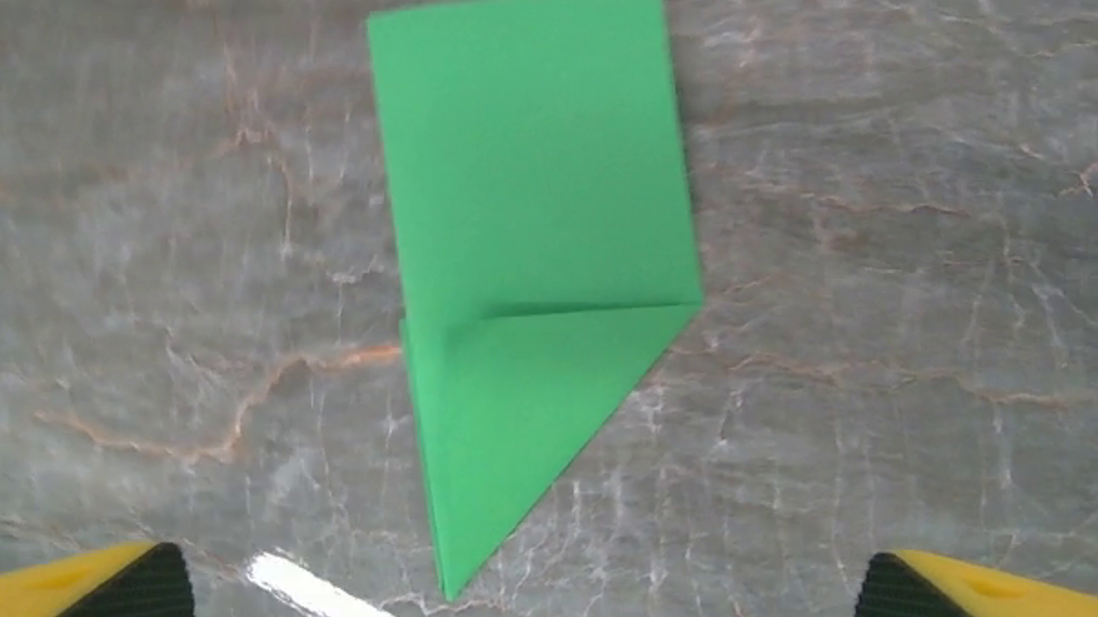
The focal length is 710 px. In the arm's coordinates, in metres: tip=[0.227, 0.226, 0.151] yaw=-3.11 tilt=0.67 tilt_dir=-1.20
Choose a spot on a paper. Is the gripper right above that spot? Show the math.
Paper: at (525, 281)
Spot straight below the gripper: (637, 493)
Gap right in the image ~ -0.033 m
Gap up in the image ~ 0.067 m
Image right, in the arm's axes = (cos(yaw), sin(yaw)) = (cos(-3.11), sin(-3.11)) = (-1.000, -0.032)
Image up, in the arm's axes = (-sin(yaw), cos(yaw)) = (0.032, -1.000)
Move = gap right * image right + gap up * image up = -0.033 * (-1.000, -0.032) + 0.067 * (0.032, -1.000) = (0.035, -0.066) m
Target = tip + move = (0.227, 0.226) + (0.035, -0.066) = (0.262, 0.160) m
Length of the move = sqrt(0.035**2 + (-0.066)**2) = 0.075 m
Lined up (within 0.02 m)? 0.075 >= 0.02, so no
